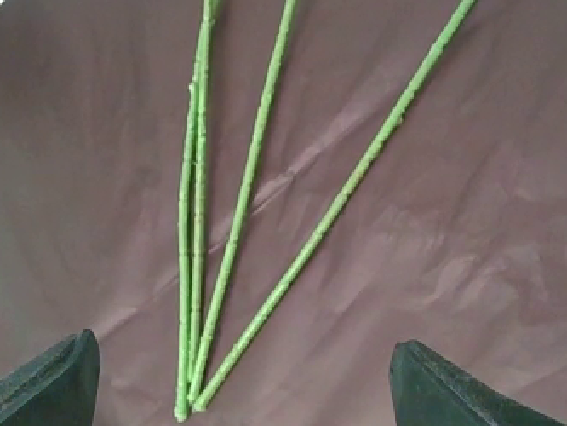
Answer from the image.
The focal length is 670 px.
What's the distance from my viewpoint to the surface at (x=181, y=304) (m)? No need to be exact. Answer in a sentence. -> The surface at (x=181, y=304) sits 0.37 meters from the camera.
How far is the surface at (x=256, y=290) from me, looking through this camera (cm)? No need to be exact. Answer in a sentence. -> The depth of the surface at (x=256, y=290) is 35 centimeters.
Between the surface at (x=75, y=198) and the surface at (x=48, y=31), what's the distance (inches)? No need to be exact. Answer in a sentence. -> The segment joining the surface at (x=75, y=198) and the surface at (x=48, y=31) has a length of 5 inches.
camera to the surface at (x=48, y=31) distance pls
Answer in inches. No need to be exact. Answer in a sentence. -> The camera sees the surface at (x=48, y=31) at a depth of 18 inches.
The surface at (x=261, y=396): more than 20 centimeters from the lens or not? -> yes
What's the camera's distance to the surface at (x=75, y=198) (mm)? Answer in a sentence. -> The distance from the camera to the surface at (x=75, y=198) is 432 millimeters.
